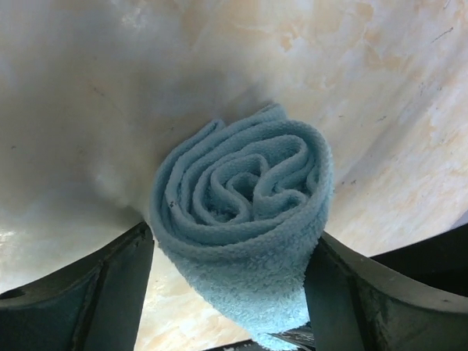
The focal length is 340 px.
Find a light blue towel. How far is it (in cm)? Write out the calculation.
Location: (246, 194)
Opposite edges: (220, 312), (257, 112)
Apparent size = √((257 − 220)² + (312 − 112)²) = 203 px
True size ≈ 8.3 cm
Depth = focal length × true size / apparent size = 340 × 8.3 / 203 = 13.9 cm
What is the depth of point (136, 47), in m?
0.100
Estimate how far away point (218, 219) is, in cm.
12.1
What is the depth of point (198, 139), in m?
0.133
